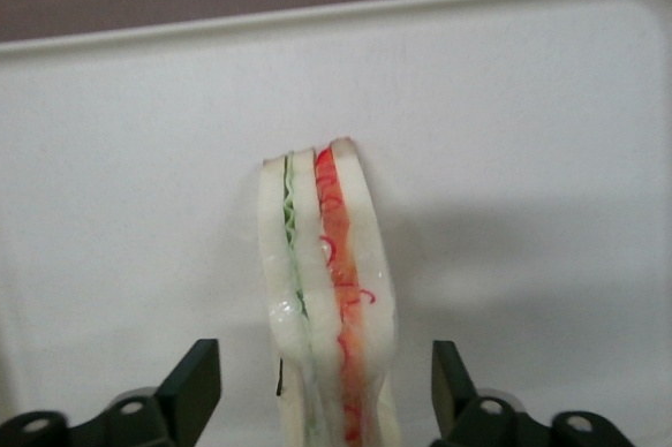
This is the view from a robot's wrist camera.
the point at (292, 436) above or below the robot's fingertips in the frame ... below
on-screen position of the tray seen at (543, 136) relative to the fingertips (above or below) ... above
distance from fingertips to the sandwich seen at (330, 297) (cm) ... 2.0
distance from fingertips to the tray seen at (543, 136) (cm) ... 15.3
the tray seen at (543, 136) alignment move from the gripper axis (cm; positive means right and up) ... (10.5, 7.9)
